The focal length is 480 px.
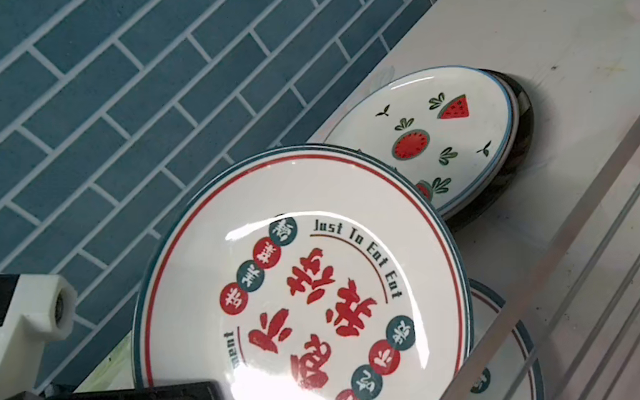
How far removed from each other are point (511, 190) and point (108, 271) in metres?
0.50

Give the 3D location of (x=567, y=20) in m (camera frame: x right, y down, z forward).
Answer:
(0.275, -0.185, 0.501)

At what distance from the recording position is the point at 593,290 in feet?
0.99

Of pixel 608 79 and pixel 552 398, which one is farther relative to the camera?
pixel 608 79

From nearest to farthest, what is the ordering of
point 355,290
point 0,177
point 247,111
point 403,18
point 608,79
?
point 355,290 < point 608,79 < point 0,177 < point 247,111 < point 403,18

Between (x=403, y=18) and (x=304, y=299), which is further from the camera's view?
(x=403, y=18)

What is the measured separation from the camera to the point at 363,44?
0.74 metres

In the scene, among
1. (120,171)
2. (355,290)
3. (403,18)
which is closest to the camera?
(355,290)

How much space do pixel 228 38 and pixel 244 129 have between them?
10.6 cm

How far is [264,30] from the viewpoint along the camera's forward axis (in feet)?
2.18

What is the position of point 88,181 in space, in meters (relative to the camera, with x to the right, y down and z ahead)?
(-0.250, -0.016, 0.617)

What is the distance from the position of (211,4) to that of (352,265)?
1.509 ft

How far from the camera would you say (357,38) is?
0.73 metres

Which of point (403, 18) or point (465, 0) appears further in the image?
point (403, 18)

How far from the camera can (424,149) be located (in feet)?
1.50

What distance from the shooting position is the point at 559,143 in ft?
1.31

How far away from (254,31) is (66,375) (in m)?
0.46

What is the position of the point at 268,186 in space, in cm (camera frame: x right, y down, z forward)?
(-2.6, -0.6, 29.0)

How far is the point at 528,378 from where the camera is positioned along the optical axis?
0.29 m

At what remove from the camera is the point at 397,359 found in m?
0.25

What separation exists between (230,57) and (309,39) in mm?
112

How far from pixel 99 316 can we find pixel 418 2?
61.0 centimetres

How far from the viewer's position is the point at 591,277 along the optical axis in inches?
12.14
